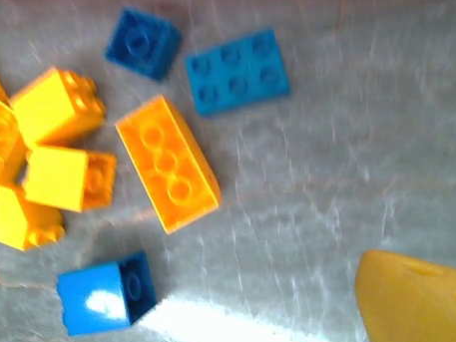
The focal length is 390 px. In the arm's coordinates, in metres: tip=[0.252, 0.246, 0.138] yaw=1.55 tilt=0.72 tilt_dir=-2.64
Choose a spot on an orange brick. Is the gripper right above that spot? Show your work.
Orange brick: pixel (167, 164)
Going straight down, the gripper lands at: (269, 223)
Offset right in the image ≈ -0.048 m
Offset up in the image ≈ 0.031 m
Image right, in the arm's axes = (cos(yaw), sin(yaw)) = (cos(1.55), sin(1.55)) = (0.021, 1.000)
Image up, in the arm's axes = (-sin(yaw), cos(yaw)) = (-1.000, 0.021)
Move = offset right * image right + offset up * image up = -0.048 * (0.021, 1.000) + 0.031 * (-1.000, 0.021) = (-0.032, -0.047) m
New position = tip + move = (0.252, 0.246) + (-0.032, -0.047) = (0.220, 0.199) m
Length of the move = sqrt((-0.032)^2 + (-0.047)^2) = 0.057 m
Lined up (within 0.02 m)? 0.057 >= 0.02, so no
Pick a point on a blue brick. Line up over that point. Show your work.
Blue brick: pixel (108, 293)
Going straight down, the gripper lands at: (269, 223)
Offset right in the image ≈ -0.074 m
Offset up in the image ≈ -0.034 m
Image right, in the arm's axes = (cos(yaw), sin(yaw)) = (cos(1.55), sin(1.55)) = (0.021, 1.000)
Image up, in the arm's axes = (-sin(yaw), cos(yaw)) = (-1.000, 0.021)
Move = offset right * image right + offset up * image up = -0.074 * (0.021, 1.000) + (-0.034) * (-1.000, 0.021) = (0.032, -0.075) m
New position = tip + move = (0.252, 0.246) + (0.032, -0.075) = (0.284, 0.171) m
Length of the move = sqrt(0.032^2 + (-0.075)^2) = 0.082 m
Already lined up (within 0.02 m)? 0.082 >= 0.02, so no
